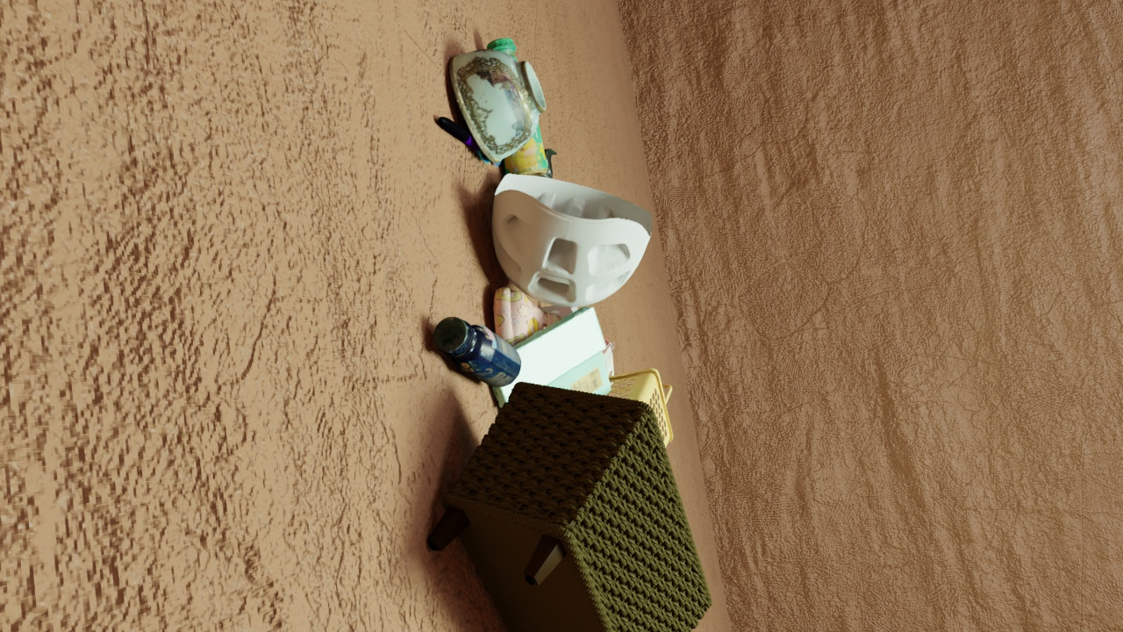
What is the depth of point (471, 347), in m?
0.886
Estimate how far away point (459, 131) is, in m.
1.052
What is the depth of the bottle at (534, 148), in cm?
124.3
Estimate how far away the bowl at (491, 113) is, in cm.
112.3
